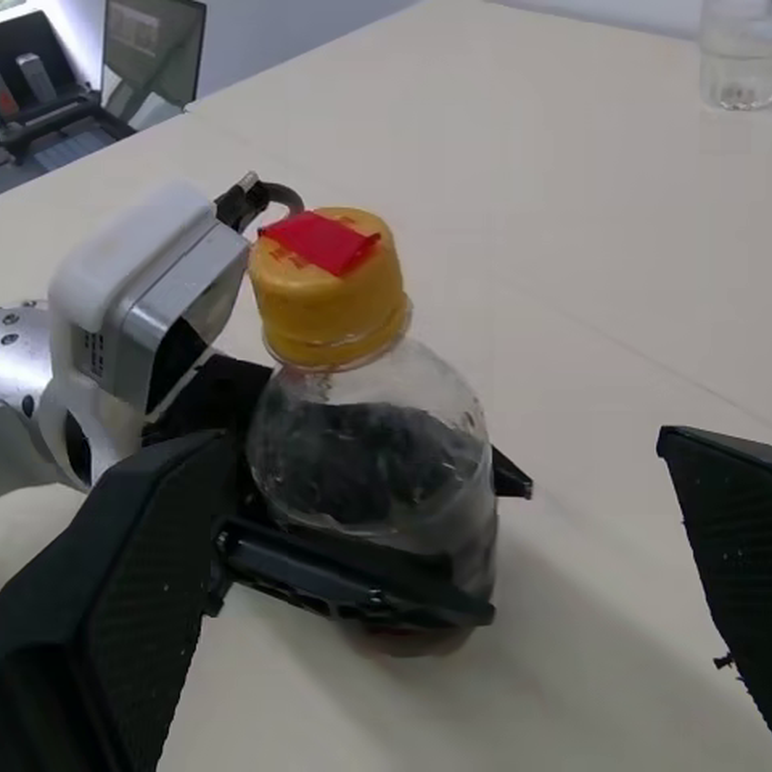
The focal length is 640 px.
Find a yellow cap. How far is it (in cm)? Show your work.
Location: (324, 320)
Endpoints: (258, 305), (399, 269)
Apparent size = √((399 - 258)² + (305 - 269)²) = 146 px
Real size ≈ 2.8 cm
Depth = focal length · real size / apparent size = 640 · 2.8 / 146 = 12.3 cm
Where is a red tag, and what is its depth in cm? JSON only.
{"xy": [324, 242], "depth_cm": 11.8}
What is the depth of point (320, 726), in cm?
22.3
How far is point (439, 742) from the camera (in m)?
0.214
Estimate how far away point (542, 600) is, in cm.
24.2
